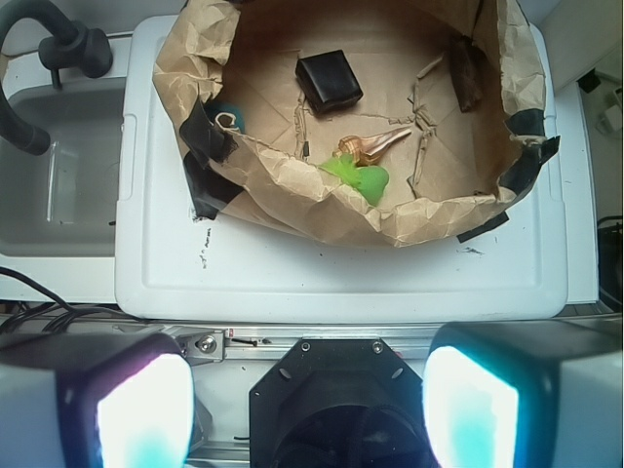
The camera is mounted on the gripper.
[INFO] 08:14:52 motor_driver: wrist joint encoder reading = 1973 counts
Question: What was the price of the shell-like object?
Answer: The photo cannot show its price

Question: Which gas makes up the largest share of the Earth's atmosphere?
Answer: Nitrogen

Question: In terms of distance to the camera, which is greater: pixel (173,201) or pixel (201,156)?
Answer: pixel (173,201)

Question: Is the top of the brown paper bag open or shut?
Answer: Open

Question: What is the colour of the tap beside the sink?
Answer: Dark grey

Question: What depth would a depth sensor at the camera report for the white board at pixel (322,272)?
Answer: about 0.281 m

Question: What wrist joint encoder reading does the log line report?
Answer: The log line reports an encoder reading of 1973 counts.

